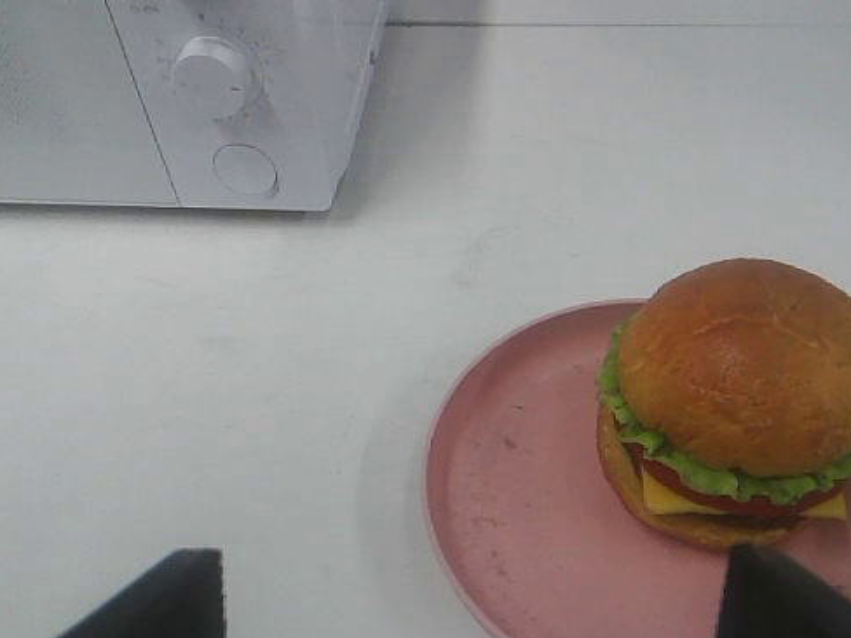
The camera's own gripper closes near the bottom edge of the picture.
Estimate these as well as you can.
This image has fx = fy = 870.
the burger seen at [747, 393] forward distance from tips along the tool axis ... 8.0 inches.
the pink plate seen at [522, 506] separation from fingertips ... 11.3 inches.
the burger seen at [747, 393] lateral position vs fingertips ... Right: 4.3 inches.
